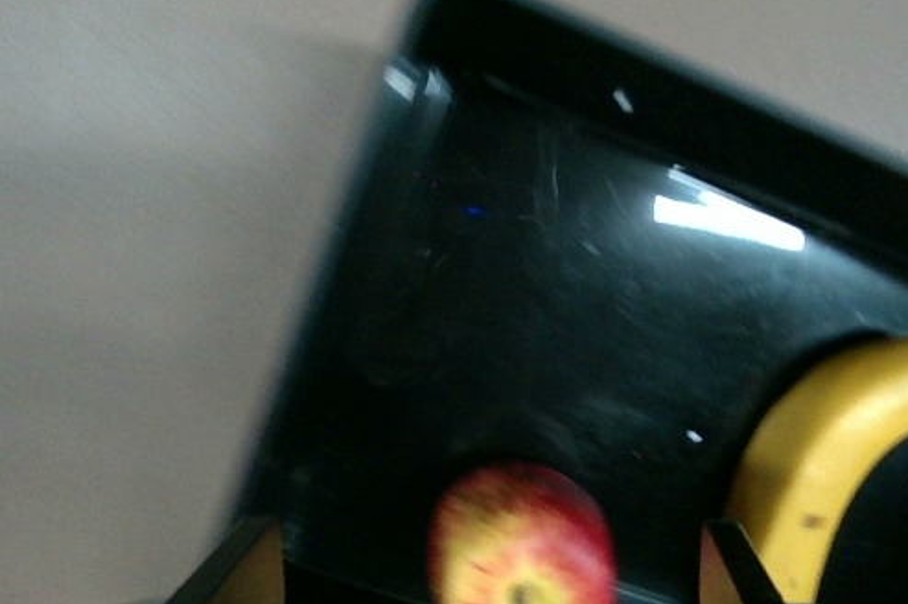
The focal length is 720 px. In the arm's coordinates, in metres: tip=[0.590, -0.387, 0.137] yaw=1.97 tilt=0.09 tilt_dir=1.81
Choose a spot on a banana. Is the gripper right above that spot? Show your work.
Banana: at (888, 387)
Spot straight below the gripper: (483, 405)
Error right in the image ≈ 0.156 m
Error up in the image ≈ 0.009 m
Image right, in the arm's axes = (cos(yaw), sin(yaw)) = (cos(1.97), sin(1.97)) = (-0.389, 0.921)
Image up, in the arm's axes = (-sin(yaw), cos(yaw)) = (-0.921, -0.389)
Move = error right * image right + error up * image up = 0.156 * (-0.389, 0.921) + 0.009 * (-0.921, -0.389) = (-0.069, 0.140) m
Target = tip + move = (0.590, -0.387) + (-0.069, 0.140) = (0.521, -0.247) m
Distance to move = sqrt((-0.069)^2 + 0.140^2) = 0.156 m
Lined up (within 0.02 m)? 0.156 >= 0.02, so no
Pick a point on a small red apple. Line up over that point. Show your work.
Small red apple: at (520, 544)
Spot straight below the gripper: (483, 405)
Error right in the image ≈ 0.010 m
Error up in the image ≈ -0.033 m
Image right, in the arm's axes = (cos(yaw), sin(yaw)) = (cos(1.97), sin(1.97)) = (-0.389, 0.921)
Image up, in the arm's axes = (-sin(yaw), cos(yaw)) = (-0.921, -0.389)
Move = error right * image right + error up * image up = 0.010 * (-0.389, 0.921) + (-0.033) * (-0.921, -0.389) = (0.027, 0.022) m
Target = tip + move = (0.590, -0.387) + (0.027, 0.022) = (0.617, -0.365) m
Distance to move = sqrt(0.027^2 + 0.022^2) = 0.035 m
Lined up to begin with (within 0.02 m)? 0.035 >= 0.02, so no
